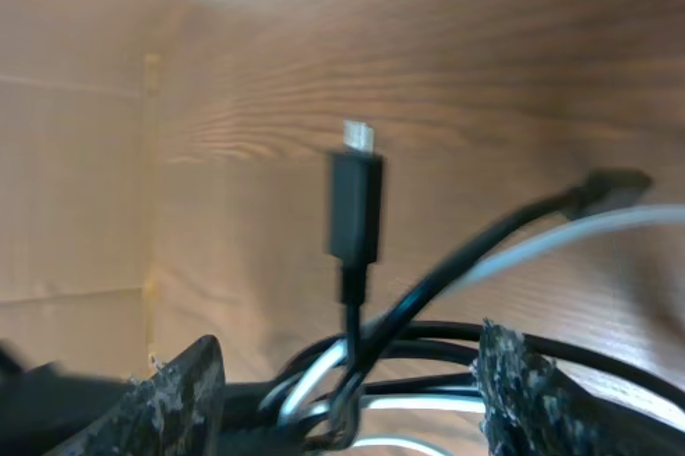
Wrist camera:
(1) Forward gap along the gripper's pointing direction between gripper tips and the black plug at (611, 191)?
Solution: 13.2 centimeters
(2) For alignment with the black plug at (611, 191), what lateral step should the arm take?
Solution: Right by 13.2 centimeters
